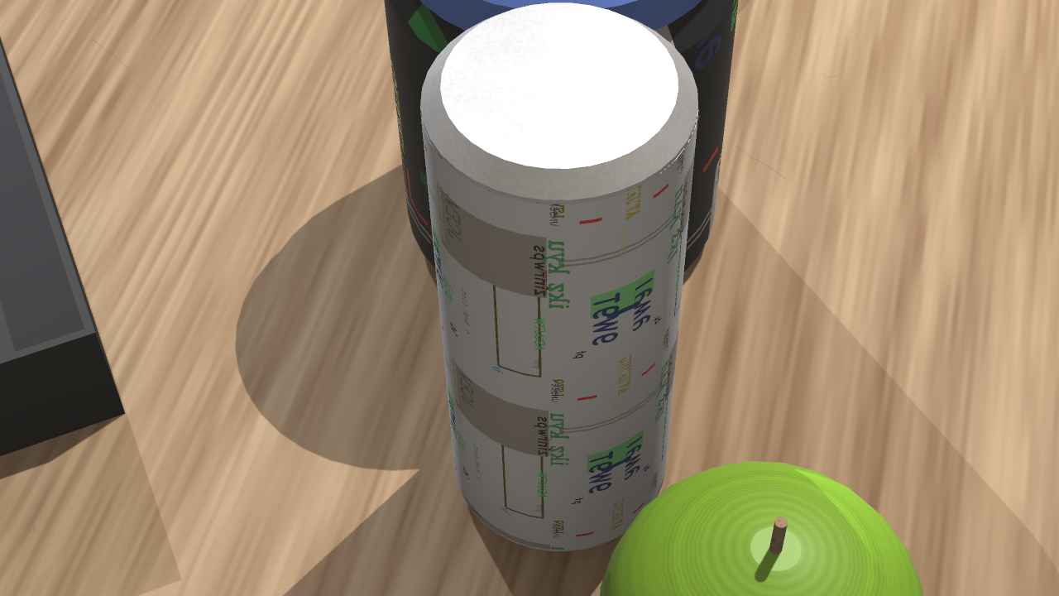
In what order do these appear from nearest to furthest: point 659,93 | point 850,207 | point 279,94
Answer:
1. point 659,93
2. point 850,207
3. point 279,94

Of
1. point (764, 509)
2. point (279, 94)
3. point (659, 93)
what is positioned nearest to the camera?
point (659, 93)

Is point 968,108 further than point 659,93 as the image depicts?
Yes

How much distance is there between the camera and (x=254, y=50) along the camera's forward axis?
1.673ft

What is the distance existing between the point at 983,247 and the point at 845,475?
0.291 ft

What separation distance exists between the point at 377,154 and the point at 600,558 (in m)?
0.150

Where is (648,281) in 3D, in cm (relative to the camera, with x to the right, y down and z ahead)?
(2.4, -0.3, 32.1)

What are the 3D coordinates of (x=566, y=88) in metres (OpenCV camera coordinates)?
(0.007, -0.039, 0.305)

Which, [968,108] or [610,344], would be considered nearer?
[610,344]

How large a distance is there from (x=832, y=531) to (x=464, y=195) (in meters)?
0.101

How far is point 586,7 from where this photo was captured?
0.319 m

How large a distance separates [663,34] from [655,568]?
122 millimetres

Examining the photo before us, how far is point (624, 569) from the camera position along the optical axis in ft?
1.104

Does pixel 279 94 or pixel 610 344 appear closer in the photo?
pixel 610 344

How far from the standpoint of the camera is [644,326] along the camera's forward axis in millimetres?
332

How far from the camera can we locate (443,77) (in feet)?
1.010

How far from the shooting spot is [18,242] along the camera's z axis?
457mm

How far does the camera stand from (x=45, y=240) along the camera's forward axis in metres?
0.458

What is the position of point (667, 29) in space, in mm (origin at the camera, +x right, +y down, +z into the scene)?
(31, -61, 371)

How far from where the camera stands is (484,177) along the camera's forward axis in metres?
0.296

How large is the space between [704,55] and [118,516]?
0.601 feet

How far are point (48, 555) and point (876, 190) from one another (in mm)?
248

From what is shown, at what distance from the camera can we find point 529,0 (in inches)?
13.98
